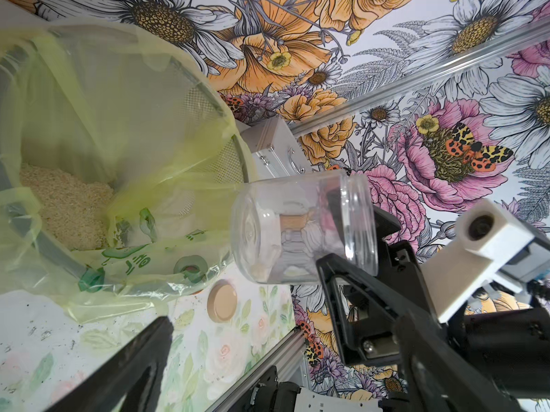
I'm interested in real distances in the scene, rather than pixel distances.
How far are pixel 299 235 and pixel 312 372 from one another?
3.023 ft

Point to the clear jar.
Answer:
(285, 231)

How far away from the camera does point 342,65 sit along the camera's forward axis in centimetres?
62.4

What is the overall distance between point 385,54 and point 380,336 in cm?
68.8

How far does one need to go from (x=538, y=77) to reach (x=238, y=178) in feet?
2.828

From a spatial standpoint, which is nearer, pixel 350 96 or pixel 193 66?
pixel 193 66

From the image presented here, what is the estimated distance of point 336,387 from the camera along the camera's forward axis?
836mm

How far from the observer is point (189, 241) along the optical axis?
0.934 ft

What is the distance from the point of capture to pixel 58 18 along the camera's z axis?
40.5 centimetres

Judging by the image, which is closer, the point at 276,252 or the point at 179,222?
the point at 276,252

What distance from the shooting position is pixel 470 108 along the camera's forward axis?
0.656 metres

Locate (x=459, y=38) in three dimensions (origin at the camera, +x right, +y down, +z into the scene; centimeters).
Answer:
(50.1, -42.7, 58.8)

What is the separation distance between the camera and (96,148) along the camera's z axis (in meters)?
0.286

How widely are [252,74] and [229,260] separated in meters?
0.510

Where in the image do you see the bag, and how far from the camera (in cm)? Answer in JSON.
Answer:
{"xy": [68, 211], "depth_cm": 34.1}

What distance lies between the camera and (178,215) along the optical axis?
0.355 meters

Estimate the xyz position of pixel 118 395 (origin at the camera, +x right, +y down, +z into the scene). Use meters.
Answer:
(-0.046, 0.052, 0.072)

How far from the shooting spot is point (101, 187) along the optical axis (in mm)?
371

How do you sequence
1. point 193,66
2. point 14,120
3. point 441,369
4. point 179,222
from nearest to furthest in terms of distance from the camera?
1. point 441,369
2. point 14,120
3. point 193,66
4. point 179,222
